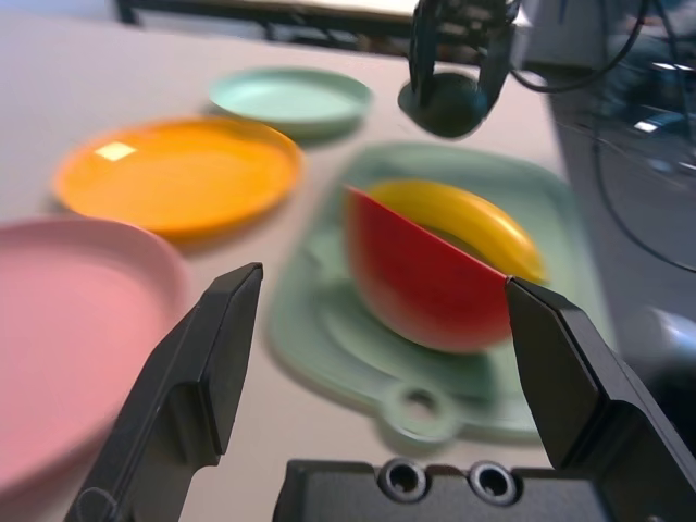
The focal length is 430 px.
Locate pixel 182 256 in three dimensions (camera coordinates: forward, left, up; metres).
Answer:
(0.290, 0.112, 0.005)

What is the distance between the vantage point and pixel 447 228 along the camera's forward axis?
11.39 inches

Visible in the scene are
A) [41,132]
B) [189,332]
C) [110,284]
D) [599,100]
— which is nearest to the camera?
[189,332]

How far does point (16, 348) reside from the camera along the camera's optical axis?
8.88 inches

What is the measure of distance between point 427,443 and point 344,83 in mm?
466

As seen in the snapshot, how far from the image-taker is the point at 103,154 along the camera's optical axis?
0.371 metres

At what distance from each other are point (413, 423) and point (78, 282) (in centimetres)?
21.4

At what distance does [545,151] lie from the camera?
1.465ft

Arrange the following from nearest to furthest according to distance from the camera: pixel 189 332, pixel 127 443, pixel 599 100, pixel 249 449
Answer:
pixel 127 443, pixel 189 332, pixel 249 449, pixel 599 100

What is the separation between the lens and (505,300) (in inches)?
7.50

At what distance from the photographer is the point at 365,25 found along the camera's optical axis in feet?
3.482

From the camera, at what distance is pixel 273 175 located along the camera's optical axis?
374 mm

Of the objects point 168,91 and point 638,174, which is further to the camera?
point 638,174

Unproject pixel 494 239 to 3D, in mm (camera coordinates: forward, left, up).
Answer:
(270, -92, 15)

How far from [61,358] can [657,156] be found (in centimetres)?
288.2

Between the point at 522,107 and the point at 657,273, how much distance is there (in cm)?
140.9

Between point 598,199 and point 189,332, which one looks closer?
point 189,332

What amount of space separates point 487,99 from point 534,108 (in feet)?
0.720

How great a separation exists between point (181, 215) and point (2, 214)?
13.8 cm

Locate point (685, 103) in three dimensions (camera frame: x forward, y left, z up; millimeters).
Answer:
(2538, -2012, 952)

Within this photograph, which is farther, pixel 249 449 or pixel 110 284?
pixel 110 284

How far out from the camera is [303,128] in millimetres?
434

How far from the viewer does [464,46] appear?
375 millimetres
